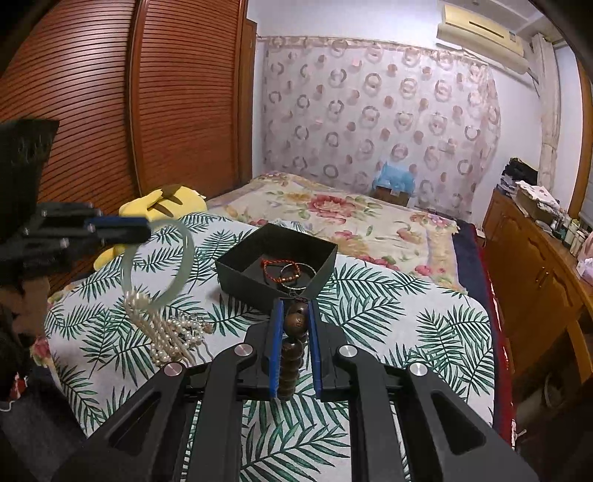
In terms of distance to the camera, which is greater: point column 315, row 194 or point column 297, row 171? Point column 297, row 171
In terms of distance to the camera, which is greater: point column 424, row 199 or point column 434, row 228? Point column 424, row 199
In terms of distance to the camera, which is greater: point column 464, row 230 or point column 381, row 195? Point column 381, row 195
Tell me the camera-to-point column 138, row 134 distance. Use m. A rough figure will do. 0.7 m
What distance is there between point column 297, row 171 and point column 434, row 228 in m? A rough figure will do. 1.5 m
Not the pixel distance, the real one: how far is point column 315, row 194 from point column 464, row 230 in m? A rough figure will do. 1.0 m
